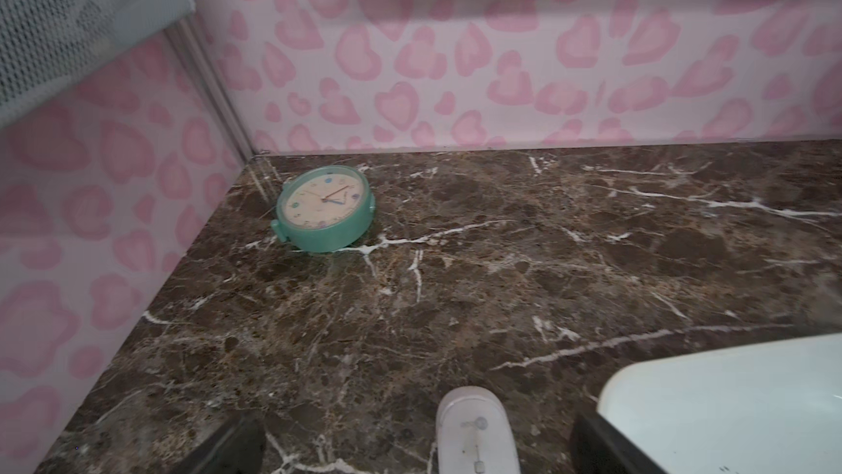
vertical distance from gripper axis to the white oval mouse (gripper frame)? Use a full sentence.
In the wrist view, the vertical jog that puts the tool tip in line with the white oval mouse is 14.5 centimeters down.
How much approach distance remains between the fingertips and the white oval mouse? Use a full sentence.
Depth-wise, along the approach, the white oval mouse lies in front of the fingers by 8.5 centimeters.
How far should you strafe to line up with the white oval mouse? Use a full sentence.
The side-to-side move that centers the gripper on the white oval mouse is 4.4 centimeters to the right.
